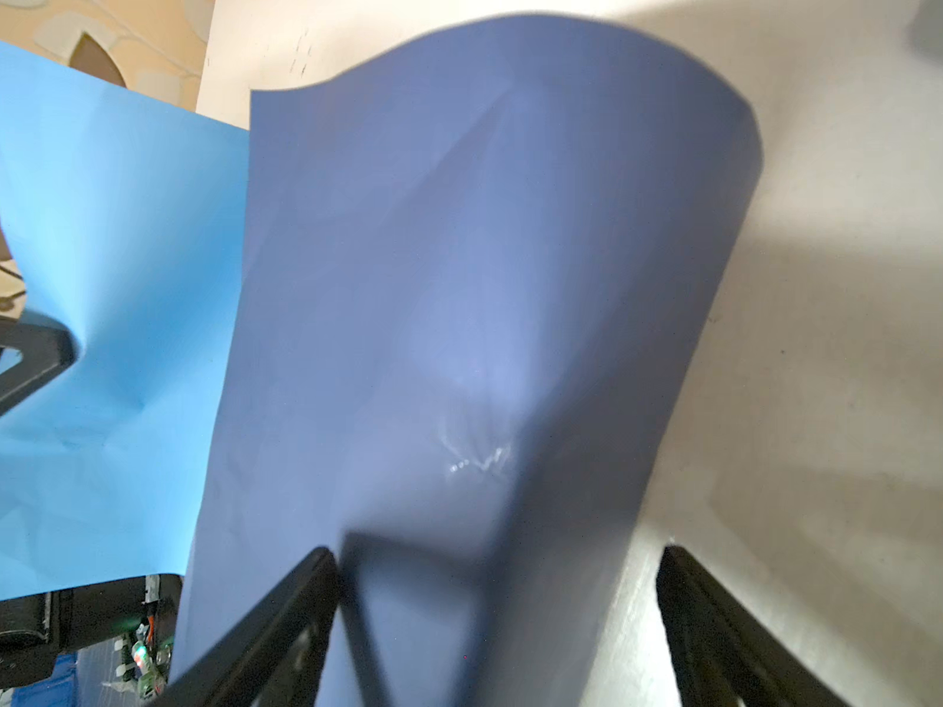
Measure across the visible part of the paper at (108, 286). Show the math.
Physical span ≈ 21.1 cm
Edges: (103, 580), (113, 86)
Span in the image = √((113 - 103)² + (580 - 86)²) = 494 px
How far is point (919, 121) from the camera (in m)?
0.093
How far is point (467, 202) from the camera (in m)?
0.065
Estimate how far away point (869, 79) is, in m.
0.099
